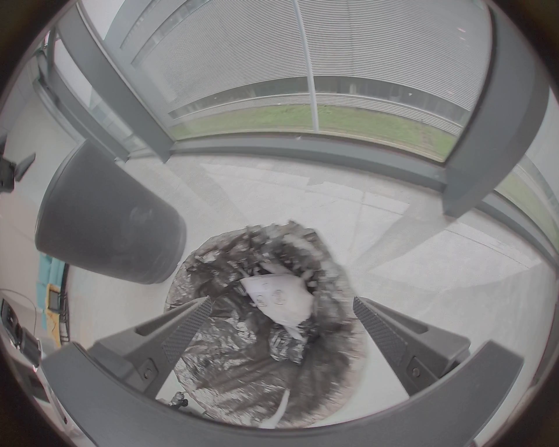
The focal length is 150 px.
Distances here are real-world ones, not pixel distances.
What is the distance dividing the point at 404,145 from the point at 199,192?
74.9cm

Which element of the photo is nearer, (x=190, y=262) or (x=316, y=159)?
(x=190, y=262)

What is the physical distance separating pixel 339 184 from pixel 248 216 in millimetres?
281

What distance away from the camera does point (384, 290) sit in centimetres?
29.7

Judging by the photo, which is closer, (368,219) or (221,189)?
(368,219)

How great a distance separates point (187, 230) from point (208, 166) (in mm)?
318

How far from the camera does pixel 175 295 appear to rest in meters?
0.15

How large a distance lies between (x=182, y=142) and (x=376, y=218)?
110.5cm

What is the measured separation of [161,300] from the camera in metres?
0.42

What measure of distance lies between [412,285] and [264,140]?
2.127 feet

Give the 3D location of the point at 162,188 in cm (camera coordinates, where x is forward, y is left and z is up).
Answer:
(70.9, 65.0, 19.6)

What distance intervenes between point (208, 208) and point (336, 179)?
0.44 metres

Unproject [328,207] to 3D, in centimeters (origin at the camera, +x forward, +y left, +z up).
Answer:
(38.8, -13.0, 4.4)

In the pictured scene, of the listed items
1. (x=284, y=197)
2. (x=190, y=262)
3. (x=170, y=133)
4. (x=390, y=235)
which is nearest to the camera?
(x=190, y=262)

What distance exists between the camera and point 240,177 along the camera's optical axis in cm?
53.1

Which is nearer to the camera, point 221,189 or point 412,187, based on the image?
point 412,187

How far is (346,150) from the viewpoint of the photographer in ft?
1.34

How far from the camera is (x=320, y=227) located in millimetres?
372

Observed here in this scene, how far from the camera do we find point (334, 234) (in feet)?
1.17

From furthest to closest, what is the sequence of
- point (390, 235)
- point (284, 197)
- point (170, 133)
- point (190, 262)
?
point (170, 133) > point (284, 197) > point (390, 235) > point (190, 262)

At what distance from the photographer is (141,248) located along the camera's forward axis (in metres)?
0.32

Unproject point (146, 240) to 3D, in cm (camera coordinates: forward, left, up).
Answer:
(33.6, 36.8, -4.6)

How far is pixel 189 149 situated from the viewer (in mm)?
732
